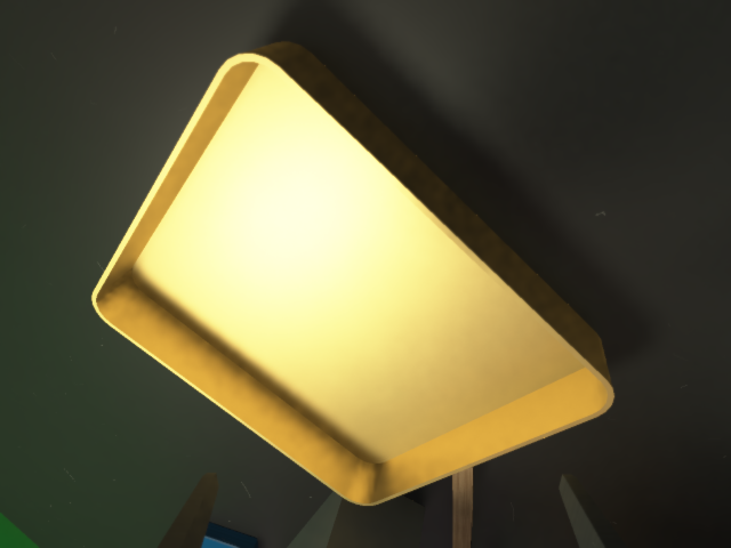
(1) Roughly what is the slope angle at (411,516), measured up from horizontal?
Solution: 90 deg
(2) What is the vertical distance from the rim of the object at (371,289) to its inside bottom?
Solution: 21mm
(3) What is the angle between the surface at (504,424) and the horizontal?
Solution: 90 deg
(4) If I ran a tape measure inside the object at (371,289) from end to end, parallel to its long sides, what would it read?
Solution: 149mm
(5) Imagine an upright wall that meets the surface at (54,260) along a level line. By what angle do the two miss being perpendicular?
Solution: 0 deg
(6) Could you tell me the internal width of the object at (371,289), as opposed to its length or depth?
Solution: 130mm
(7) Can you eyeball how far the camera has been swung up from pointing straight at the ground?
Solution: 37 deg
